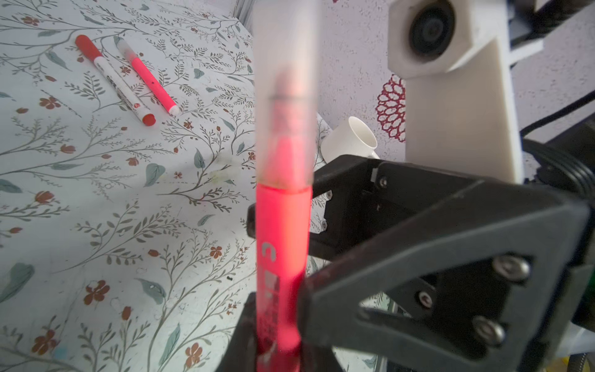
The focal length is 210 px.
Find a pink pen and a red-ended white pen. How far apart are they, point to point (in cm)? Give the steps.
Pink pen: pixel (172, 109), depth ≈ 30.1 cm
Red-ended white pen: pixel (83, 42), depth ≈ 27.5 cm
Gap in the image plane ≈ 12.9 cm
Depth gap = 30.1 - 27.5 = 2.6 cm
Straight-line distance = √(gap in the image plane² + depth gap²) = √(12.9² + 2.6²) = 13.2 cm
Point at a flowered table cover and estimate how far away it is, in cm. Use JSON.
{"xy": [127, 251], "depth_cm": 19.9}
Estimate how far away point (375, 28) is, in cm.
48.5
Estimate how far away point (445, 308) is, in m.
0.077
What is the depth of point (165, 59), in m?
0.362
